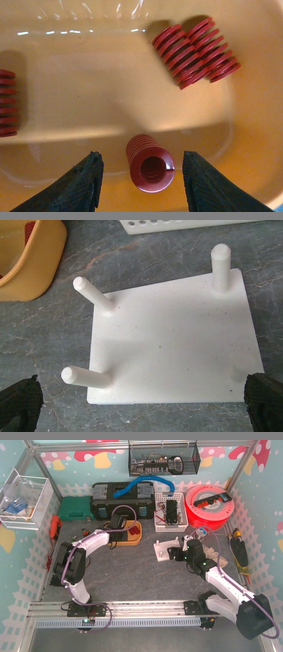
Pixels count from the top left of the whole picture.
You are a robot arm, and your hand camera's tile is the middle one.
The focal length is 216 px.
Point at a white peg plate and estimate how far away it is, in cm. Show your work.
Location: (175, 342)
Edge pixels: (90, 355), (252, 318)
Apparent size = sqrt((252 - 90)**2 + (355 - 318)**2) = 166 px
Actual size ~ 15.9 cm
Depth = focal length * actual size / apparent size = 216 * 15.9 / 166 = 20.7 cm
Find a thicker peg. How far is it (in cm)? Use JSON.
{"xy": [220, 267], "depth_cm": 16.2}
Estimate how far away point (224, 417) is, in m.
0.176
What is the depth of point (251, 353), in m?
0.174
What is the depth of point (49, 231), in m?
0.282
